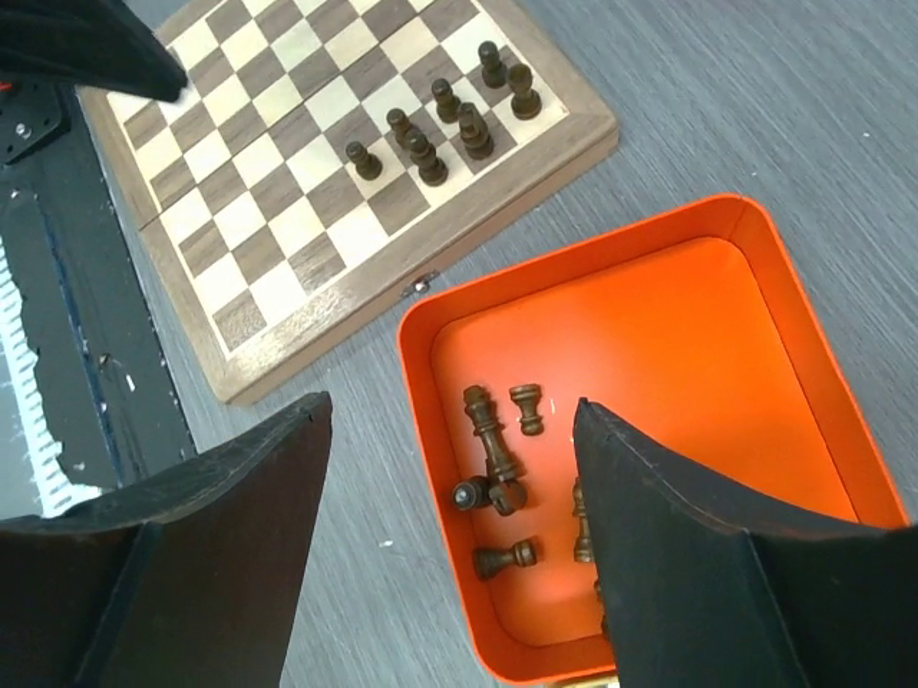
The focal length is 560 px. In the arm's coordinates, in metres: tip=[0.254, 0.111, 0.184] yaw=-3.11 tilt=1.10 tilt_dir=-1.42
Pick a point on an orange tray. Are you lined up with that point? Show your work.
Orange tray: at (674, 318)
Where the gripper would land if it went straight down: (528, 440)
Gap right in the picture ≈ 0.081 m
Gap up in the picture ≈ 0.064 m
Picture right, in the arm's axes = (cos(yaw), sin(yaw)) = (cos(-3.11), sin(-3.11)) = (-1.000, -0.032)
Picture up, in the arm's axes = (-sin(yaw), cos(yaw)) = (0.032, -1.000)
Move = gap right × picture right + gap up × picture up = 0.081 × (-1.000, -0.032) + 0.064 × (0.032, -1.000) = (-0.079, -0.067) m
Goal = tip + move = (0.254, 0.111) + (-0.079, -0.067) = (0.175, 0.044) m
Distance to move = √((-0.079)² + (-0.067)²) = 0.104 m
Lined up (within 0.02 m)? 0.104 ≥ 0.02, so no
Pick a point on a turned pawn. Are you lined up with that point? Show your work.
Turned pawn: at (474, 128)
Where the gripper would land if it went straight down: (528, 440)
Gap right in the picture ≈ -0.018 m
Gap up in the picture ≈ 0.161 m
Picture right, in the arm's axes = (cos(yaw), sin(yaw)) = (cos(-3.11), sin(-3.11)) = (-1.000, -0.032)
Picture up, in the arm's axes = (-sin(yaw), cos(yaw)) = (0.032, -1.000)
Move = gap right × picture right + gap up × picture up = -0.018 × (-1.000, -0.032) + 0.161 × (0.032, -1.000) = (0.023, -0.160) m
Goal = tip + move = (0.254, 0.111) + (0.023, -0.160) = (0.277, -0.049) m
Distance to move = √(0.023² + (-0.160)²) = 0.162 m
Lined up (within 0.02 m)? 0.162 ≥ 0.02, so no
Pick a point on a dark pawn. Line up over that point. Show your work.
Dark pawn: at (527, 101)
Where the gripper would land if it went straight down: (528, 440)
Gap right in the picture ≈ 0.008 m
Gap up in the picture ≈ 0.185 m
Picture right, in the arm's axes = (cos(yaw), sin(yaw)) = (cos(-3.11), sin(-3.11)) = (-1.000, -0.032)
Picture up, in the arm's axes = (-sin(yaw), cos(yaw)) = (0.032, -1.000)
Move = gap right × picture right + gap up × picture up = 0.008 × (-1.000, -0.032) + 0.185 × (0.032, -1.000) = (-0.002, -0.185) m
Goal = tip + move = (0.254, 0.111) + (-0.002, -0.185) = (0.252, -0.074) m
Distance to move = √((-0.002)² + (-0.185)²) = 0.185 m
Already lined up (within 0.02 m)? 0.185 ≥ 0.02, so no
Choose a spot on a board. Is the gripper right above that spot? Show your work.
Board: at (281, 251)
Where the gripper would land if it went straight down: (528, 440)
Gap right in the picture ≈ -0.148 m
Gap up in the picture ≈ 0.116 m
Picture right, in the arm's axes = (cos(yaw), sin(yaw)) = (cos(-3.11), sin(-3.11)) = (-1.000, -0.032)
Picture up, in the arm's axes = (-sin(yaw), cos(yaw)) = (0.032, -1.000)
Move = gap right × picture right + gap up × picture up = -0.148 × (-1.000, -0.032) + 0.116 × (0.032, -1.000) = (0.152, -0.111) m
Goal = tip + move = (0.254, 0.111) + (0.152, -0.111) = (0.406, 0.000) m
Distance to move = √(0.152² + (-0.111)²) = 0.188 m
Lined up (within 0.02 m)? 0.188 ≥ 0.02, so no
